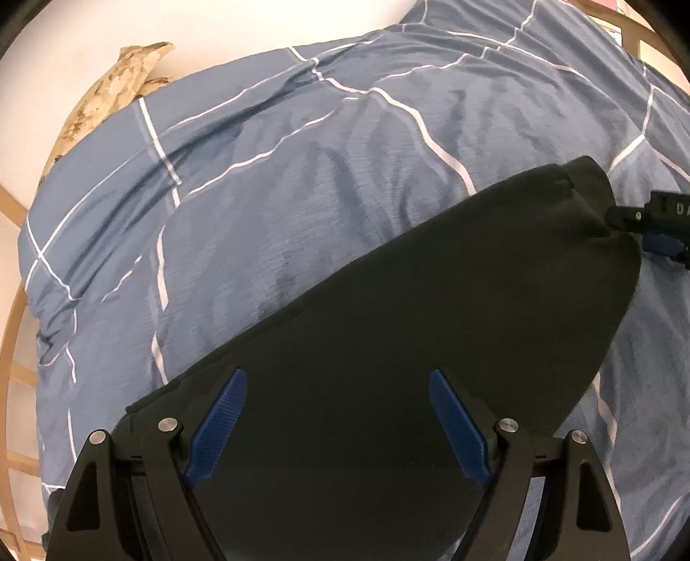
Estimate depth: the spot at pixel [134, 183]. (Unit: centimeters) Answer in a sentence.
The estimated depth of the spot at pixel [134, 183] from the camera is 34.0 centimeters.

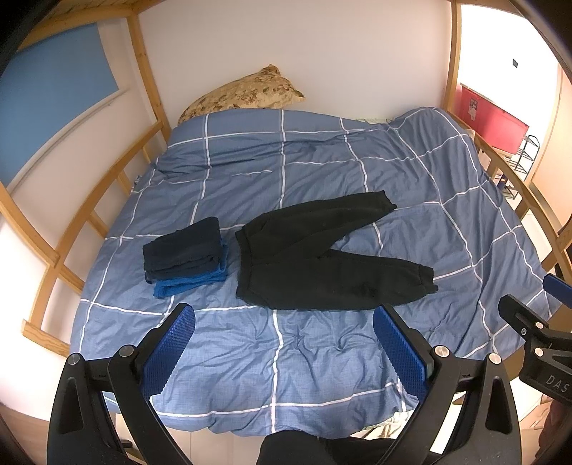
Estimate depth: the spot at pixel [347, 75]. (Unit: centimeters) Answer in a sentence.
The estimated depth of the spot at pixel [347, 75] from the camera is 94.6 centimeters.

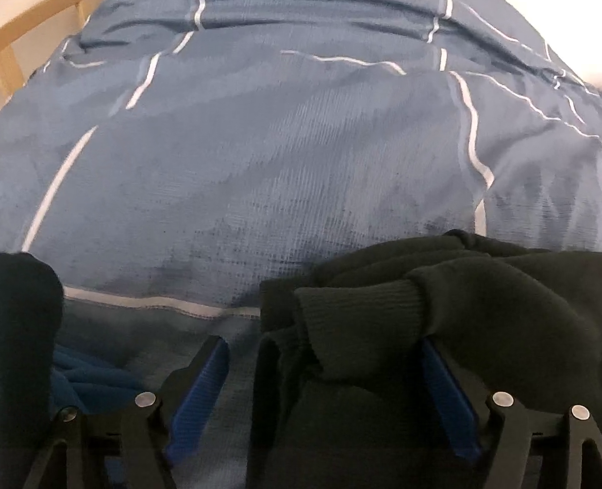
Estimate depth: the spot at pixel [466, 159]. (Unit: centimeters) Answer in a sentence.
The estimated depth of the spot at pixel [466, 159] from the camera is 18.7 centimeters.

